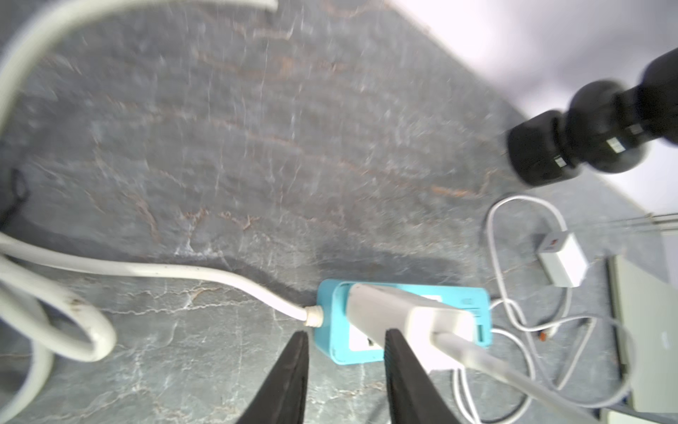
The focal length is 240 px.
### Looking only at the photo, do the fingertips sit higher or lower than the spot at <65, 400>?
higher

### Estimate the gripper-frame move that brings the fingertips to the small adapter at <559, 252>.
right by 27.5 centimetres, then down by 9.4 centimetres, then forward by 18.3 centimetres

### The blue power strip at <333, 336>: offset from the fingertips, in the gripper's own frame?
left by 0.6 centimetres, then down by 5.4 centimetres, then forward by 4.3 centimetres

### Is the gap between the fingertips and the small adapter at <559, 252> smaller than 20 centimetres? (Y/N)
N

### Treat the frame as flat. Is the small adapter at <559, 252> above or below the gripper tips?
above

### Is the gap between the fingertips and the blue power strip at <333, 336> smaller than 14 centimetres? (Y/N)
Y

